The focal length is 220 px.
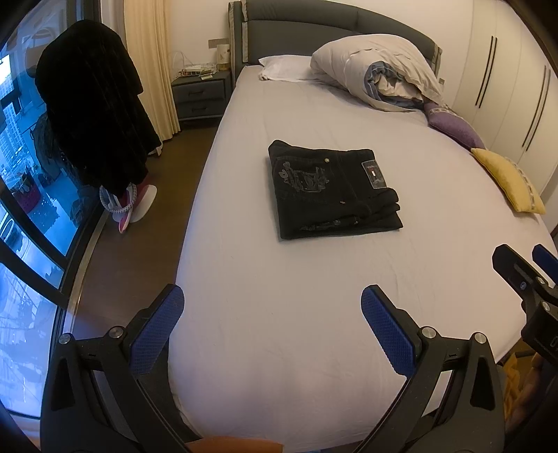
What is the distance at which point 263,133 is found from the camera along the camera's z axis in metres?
0.59

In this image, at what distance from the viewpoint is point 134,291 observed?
2.593 ft

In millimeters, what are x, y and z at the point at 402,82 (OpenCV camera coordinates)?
(690, -775, 811)

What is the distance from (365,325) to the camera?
10.58 inches

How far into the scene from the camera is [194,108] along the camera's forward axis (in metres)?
1.45

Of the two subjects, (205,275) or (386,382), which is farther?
(205,275)

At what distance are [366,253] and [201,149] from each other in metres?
1.40

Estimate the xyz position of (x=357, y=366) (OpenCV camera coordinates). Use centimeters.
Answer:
(11.3, 19.1, 23.1)

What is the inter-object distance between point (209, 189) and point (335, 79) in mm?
1003

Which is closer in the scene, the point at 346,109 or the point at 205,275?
the point at 205,275

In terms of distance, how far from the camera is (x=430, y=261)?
1.098 ft

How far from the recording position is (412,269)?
0.33 metres

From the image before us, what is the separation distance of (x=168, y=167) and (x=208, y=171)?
1019mm

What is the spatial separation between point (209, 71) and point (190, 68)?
0.18 m

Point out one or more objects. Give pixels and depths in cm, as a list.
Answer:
- pants (331,192): 39.4 cm
- nightstand (201,92): 134.8 cm
- bed (313,314): 28.3 cm

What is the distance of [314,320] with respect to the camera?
0.28m

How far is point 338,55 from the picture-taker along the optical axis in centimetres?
81.3

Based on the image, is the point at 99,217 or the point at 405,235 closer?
the point at 405,235
